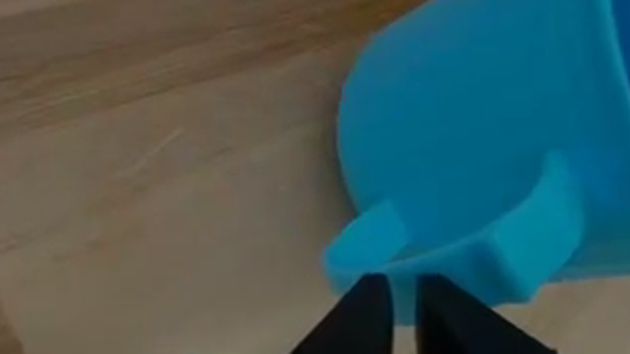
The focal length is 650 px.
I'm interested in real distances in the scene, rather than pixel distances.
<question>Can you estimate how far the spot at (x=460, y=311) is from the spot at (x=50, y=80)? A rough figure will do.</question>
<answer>4 inches.</answer>
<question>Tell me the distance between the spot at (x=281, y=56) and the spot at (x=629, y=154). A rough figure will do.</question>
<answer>4 inches.</answer>
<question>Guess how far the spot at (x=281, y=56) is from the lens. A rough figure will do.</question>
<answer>7 inches.</answer>
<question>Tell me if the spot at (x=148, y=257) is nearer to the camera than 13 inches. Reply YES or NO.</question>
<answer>YES.</answer>
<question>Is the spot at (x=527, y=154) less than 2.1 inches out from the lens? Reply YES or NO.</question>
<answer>NO.</answer>
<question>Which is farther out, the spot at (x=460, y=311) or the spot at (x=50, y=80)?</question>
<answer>The spot at (x=50, y=80).</answer>
